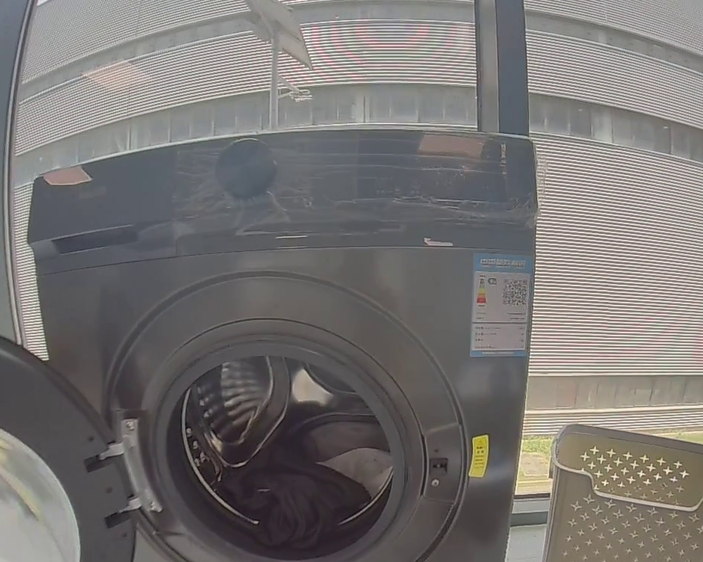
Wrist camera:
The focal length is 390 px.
Operator: What is the distance between the camera and the spot at pixel [397, 453]?
Robot: 0.418 meters from the camera.
Operator: does the camera sit more than 0.55 meters from the spot at pixel [512, 52]
Robot: yes
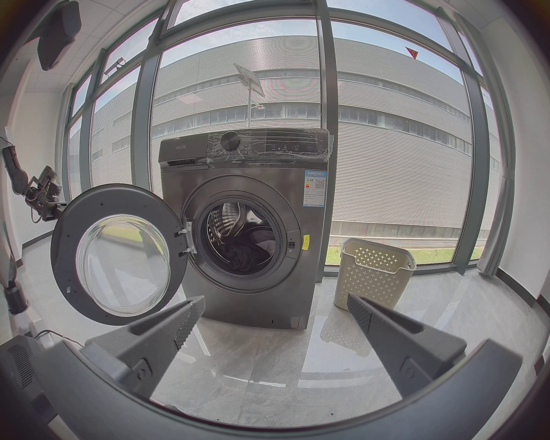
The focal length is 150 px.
Operator: What is the distance between the camera and the spot at pixel [183, 280]?
Robot: 0.619 meters from the camera.
Operator: does the camera sit more than 0.34 meters from the spot at pixel [346, 267]
Robot: yes
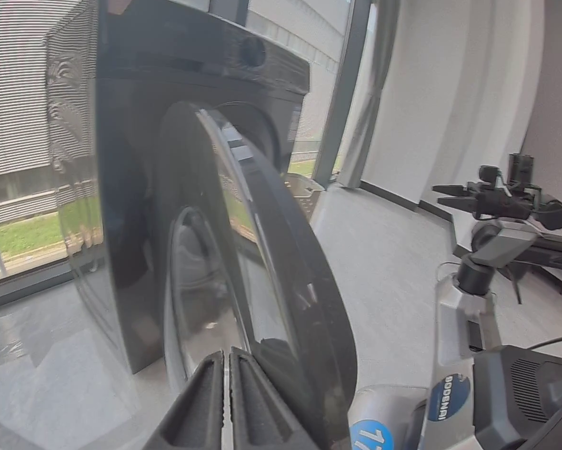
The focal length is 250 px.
Operator: What is the distance between the camera and the spot at pixel [384, 231]?
Robot: 1.959 meters from the camera.
Operator: does the camera sit more than 0.41 meters from the spot at pixel [214, 6]
Robot: yes
